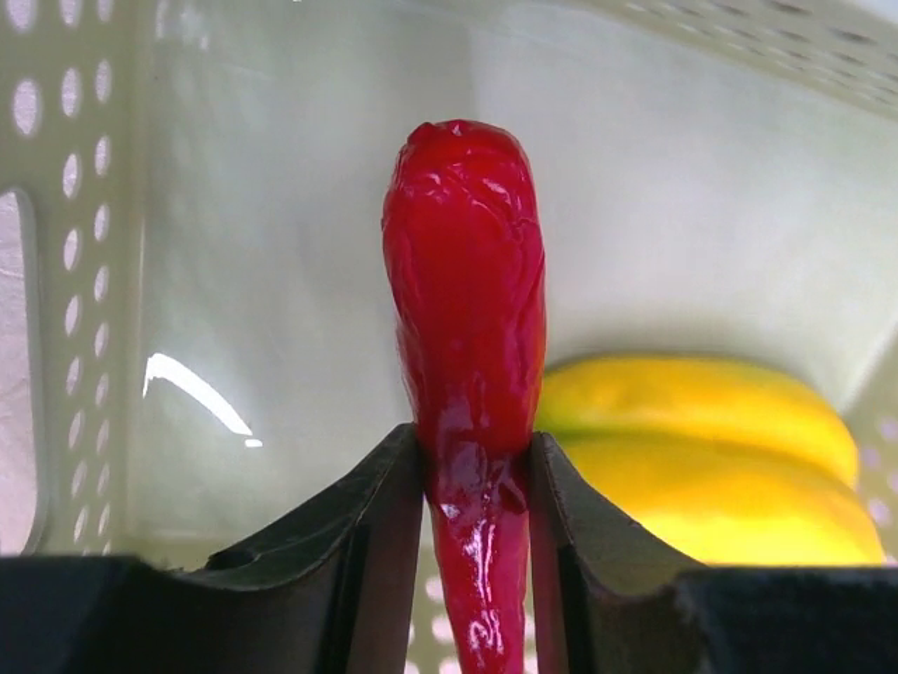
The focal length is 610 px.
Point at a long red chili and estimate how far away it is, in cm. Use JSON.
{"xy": [463, 253], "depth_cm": 10.1}
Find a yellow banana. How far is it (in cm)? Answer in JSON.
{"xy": [703, 399], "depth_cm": 19.2}
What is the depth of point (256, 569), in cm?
6.6
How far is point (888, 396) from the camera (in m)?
0.244
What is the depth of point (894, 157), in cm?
20.0
